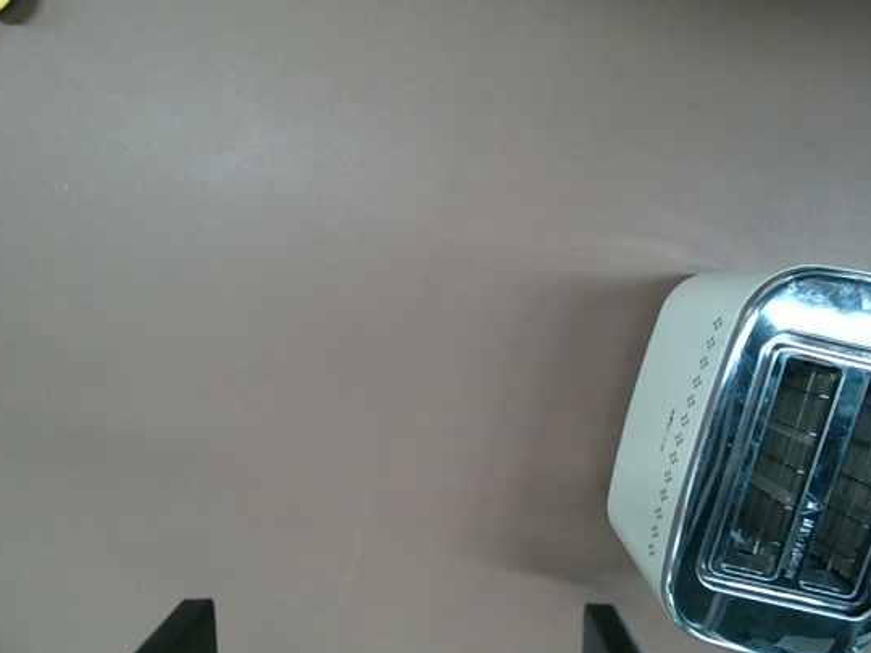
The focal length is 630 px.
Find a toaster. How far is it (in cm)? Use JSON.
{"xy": [787, 447], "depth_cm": 39.7}
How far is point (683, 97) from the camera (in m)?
0.517
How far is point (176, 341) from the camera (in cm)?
55.5
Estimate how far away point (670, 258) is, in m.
0.536
